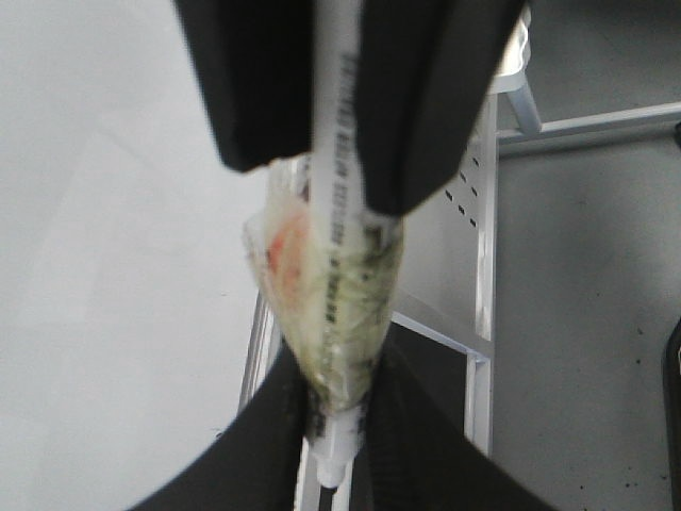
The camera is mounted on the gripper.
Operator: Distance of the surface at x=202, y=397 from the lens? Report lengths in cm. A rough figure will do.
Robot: The camera is 22cm from the surface at x=202, y=397.
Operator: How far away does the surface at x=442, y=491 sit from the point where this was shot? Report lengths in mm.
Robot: 65mm or so.
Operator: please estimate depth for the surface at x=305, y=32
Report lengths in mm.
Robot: About 63mm.
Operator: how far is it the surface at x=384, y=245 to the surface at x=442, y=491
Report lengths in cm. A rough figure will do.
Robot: Straight line: 3cm.
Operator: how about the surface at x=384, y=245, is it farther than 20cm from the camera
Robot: no
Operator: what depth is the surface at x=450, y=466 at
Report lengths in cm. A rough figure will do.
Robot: Its depth is about 7cm.
